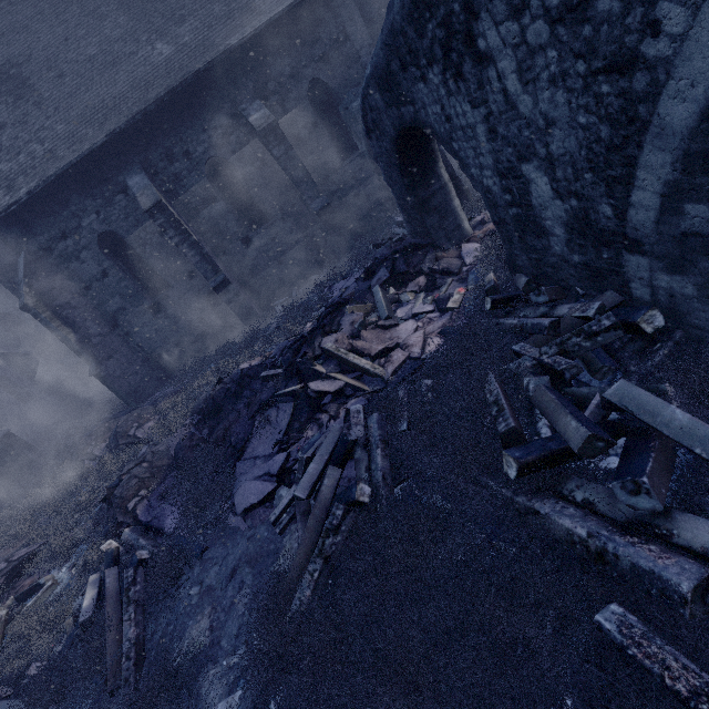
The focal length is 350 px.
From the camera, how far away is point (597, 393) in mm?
3490

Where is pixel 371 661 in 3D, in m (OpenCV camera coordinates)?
(0.13, 2.37, 2.74)

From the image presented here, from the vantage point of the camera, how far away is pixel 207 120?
37.5 ft

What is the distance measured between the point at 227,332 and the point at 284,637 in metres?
11.9

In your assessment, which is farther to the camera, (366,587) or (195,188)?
(195,188)

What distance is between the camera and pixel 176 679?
390cm

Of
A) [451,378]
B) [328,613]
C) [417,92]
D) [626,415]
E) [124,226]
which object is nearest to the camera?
[328,613]

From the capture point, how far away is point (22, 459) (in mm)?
14719

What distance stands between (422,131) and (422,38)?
2.69 metres

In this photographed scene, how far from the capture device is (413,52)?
4.43 metres

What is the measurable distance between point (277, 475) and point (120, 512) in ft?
11.9

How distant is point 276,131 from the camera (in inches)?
439

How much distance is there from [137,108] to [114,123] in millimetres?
833

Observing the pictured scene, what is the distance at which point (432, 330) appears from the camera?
21.1ft

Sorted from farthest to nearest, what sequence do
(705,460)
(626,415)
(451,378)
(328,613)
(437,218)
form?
(437,218) > (451,378) > (626,415) > (328,613) > (705,460)

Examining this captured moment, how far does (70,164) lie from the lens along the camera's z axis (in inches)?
409

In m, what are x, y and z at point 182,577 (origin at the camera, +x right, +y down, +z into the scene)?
(-2.52, 3.26, 5.18)

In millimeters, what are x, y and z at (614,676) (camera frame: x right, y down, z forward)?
(1547, 1917, 2111)

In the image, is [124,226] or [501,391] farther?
[124,226]

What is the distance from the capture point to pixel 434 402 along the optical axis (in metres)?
4.58

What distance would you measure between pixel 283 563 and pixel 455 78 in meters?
5.87

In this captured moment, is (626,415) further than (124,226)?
No

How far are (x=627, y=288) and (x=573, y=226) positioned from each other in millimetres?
862
